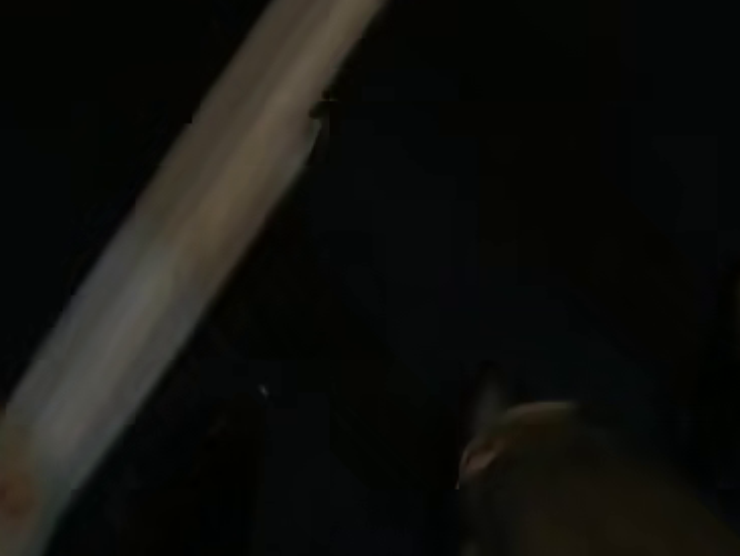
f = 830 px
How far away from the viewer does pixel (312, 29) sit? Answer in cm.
61.8 centimetres
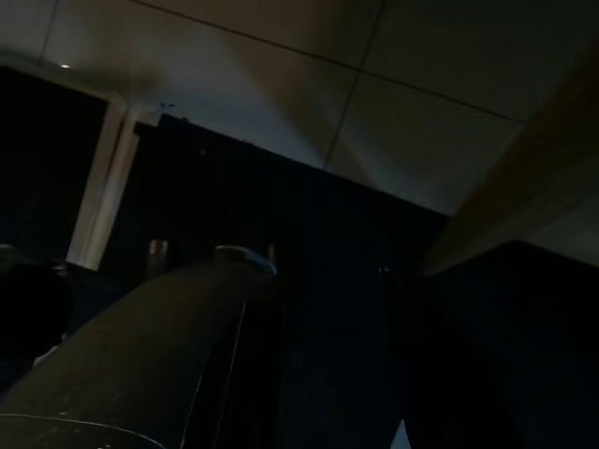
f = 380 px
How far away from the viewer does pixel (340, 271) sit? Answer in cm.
64.3 centimetres
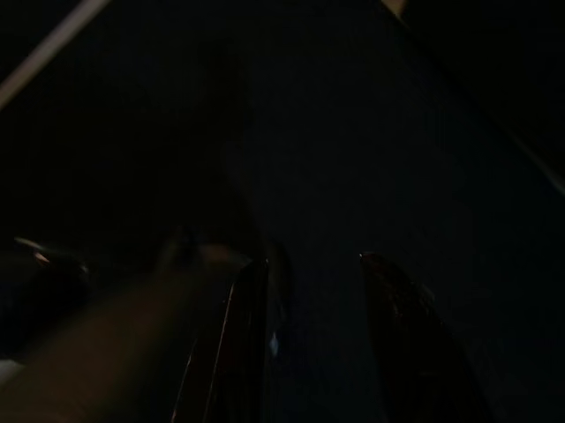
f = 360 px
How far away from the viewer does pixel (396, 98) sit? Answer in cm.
65.8 centimetres
